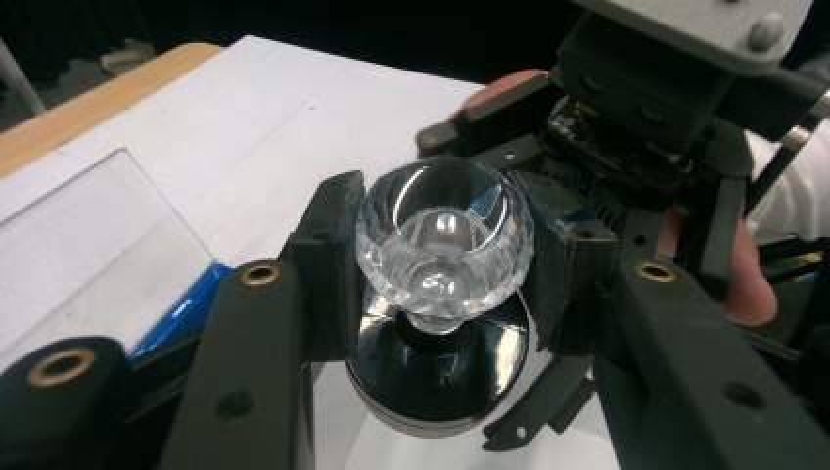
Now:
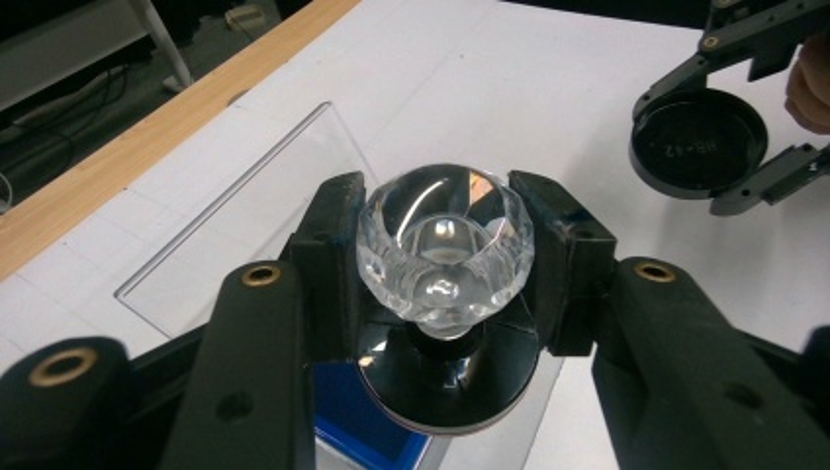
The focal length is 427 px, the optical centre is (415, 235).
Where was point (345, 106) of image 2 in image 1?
[186, 153]
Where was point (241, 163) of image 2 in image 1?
[54, 213]
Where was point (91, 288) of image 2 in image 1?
out of view
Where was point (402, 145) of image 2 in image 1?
[240, 193]
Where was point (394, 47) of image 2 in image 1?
[246, 98]
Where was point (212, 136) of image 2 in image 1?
[22, 184]
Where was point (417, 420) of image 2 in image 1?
on the gripper
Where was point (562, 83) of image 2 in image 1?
[403, 134]
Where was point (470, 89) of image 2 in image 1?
[316, 138]
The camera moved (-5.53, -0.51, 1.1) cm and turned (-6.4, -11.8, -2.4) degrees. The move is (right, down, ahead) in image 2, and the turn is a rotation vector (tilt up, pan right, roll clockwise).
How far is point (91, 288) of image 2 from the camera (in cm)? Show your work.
Same point in image 1: out of view, so can't triangulate
Depth by eye ≈ 27.7 cm
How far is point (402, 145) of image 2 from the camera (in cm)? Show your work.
Same point in image 1: (240, 193)
Lens distortion: small
Without the rotation = (240, 193) rotated by (6.4, 11.8, 2.4) degrees = (337, 143)
Parallax in x = 337 − 402 = -65 px
Pixels from centre = 337 − 415 = -78 px
Depth = (focal length × move right − pixels from centre × move ahead) ÷ parallax = (427 × (-5.53) − (-78) × 1.1) ÷ (-65) = (-2361.31 − (-85.8)) ÷ (-65) = -2275.51 ÷ (-65) = 35.0 cm
